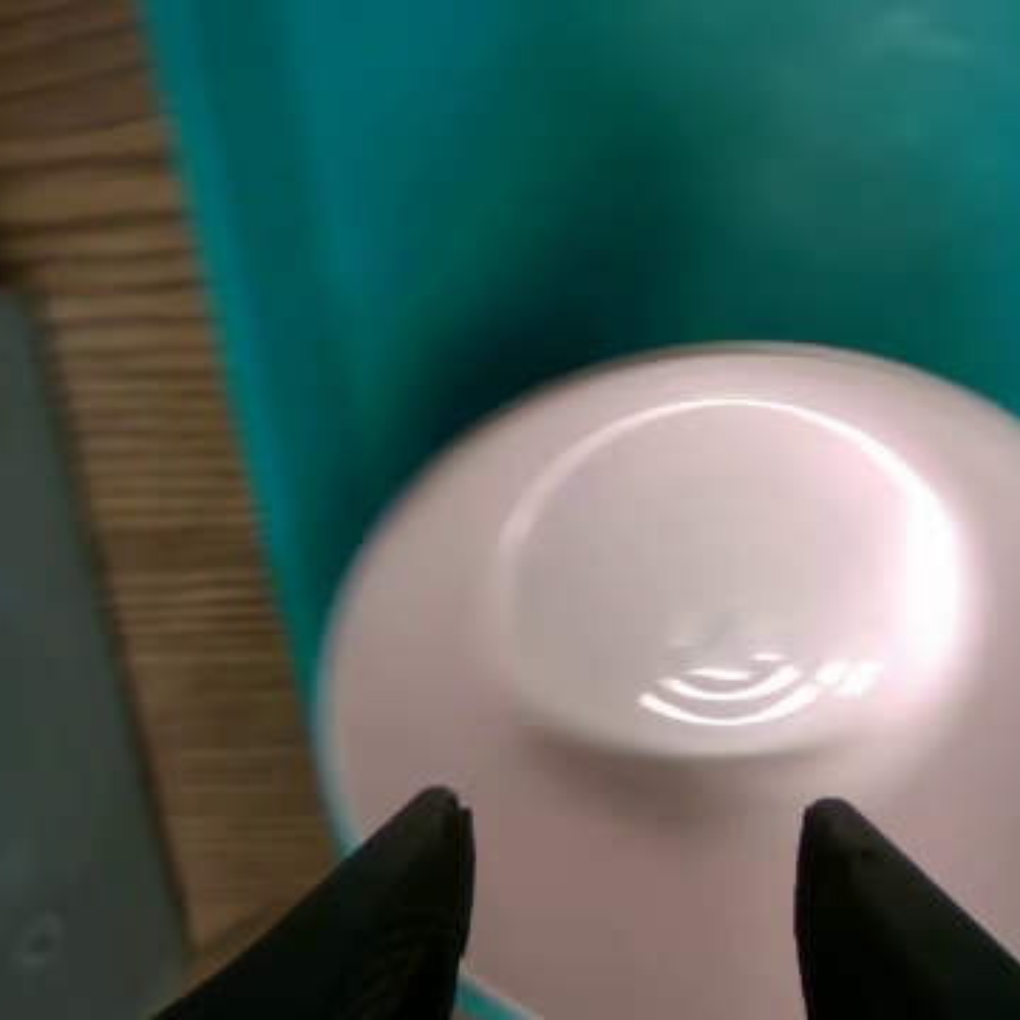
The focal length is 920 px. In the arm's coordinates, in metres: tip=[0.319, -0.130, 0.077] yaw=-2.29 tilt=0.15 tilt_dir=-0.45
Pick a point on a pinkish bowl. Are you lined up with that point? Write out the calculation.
Pinkish bowl: at (735, 653)
Where the gripper would land: (650, 572)
Gap right in the picture ≈ 0.017 m
Gap up in the picture ≈ -0.016 m
Picture right, in the arm's axes = (cos(yaw), sin(yaw)) = (cos(-2.29), sin(-2.29)) = (-0.659, -0.752)
Picture up, in the arm's axes = (-sin(yaw), cos(yaw)) = (0.752, -0.659)
Move = gap right * picture right + gap up * picture up = 0.017 * (-0.659, -0.752) + (-0.016) * (0.752, -0.659) = (-0.023, -0.002) m
New position = tip + move = (0.319, -0.130) + (-0.023, -0.002) = (0.296, -0.132) m
Length of the move = sqrt((-0.023)^2 + (-0.002)^2) = 0.023 m
Lined up (within 0.02 m)? 0.023 >= 0.02, so no
